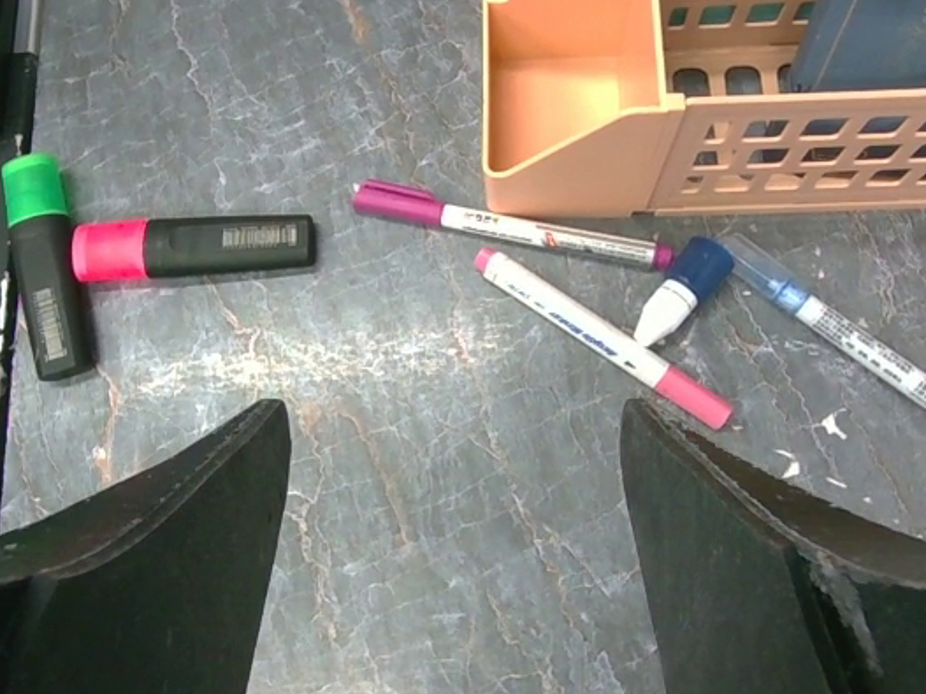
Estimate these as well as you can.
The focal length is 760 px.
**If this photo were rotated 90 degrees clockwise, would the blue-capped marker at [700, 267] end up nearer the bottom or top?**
bottom

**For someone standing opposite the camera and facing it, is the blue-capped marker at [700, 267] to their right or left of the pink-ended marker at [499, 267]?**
left

